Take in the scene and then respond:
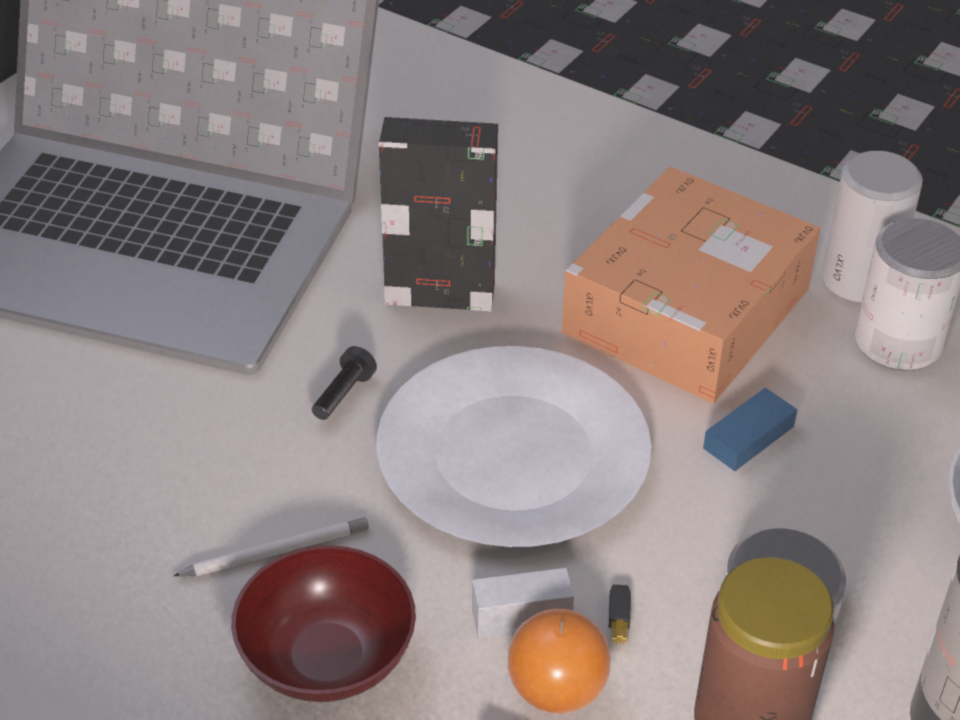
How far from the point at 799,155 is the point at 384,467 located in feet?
6.34

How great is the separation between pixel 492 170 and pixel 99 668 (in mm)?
490

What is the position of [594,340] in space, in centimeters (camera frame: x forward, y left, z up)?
(140.6, -9.6, 1.6)

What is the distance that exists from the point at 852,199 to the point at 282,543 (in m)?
0.55

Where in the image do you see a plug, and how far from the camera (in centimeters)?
(619,613), 119.7 centimeters

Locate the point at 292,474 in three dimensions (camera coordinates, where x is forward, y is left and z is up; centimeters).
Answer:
(130.6, 14.7, -9.0)

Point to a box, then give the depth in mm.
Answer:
(689, 282), 1366 mm

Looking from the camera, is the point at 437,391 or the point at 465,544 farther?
the point at 437,391

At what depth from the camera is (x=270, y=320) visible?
4.645ft

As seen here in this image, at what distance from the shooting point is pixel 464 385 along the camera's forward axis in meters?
1.36

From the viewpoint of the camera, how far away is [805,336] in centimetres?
142.6

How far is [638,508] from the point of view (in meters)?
1.28

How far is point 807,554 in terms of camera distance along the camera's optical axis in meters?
1.21

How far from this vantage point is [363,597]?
3.939 feet

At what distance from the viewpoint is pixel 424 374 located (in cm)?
136.5

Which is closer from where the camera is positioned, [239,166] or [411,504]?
[411,504]

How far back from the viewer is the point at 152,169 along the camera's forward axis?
156.4cm

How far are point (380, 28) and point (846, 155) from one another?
1505 mm

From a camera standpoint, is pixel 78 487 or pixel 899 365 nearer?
pixel 78 487
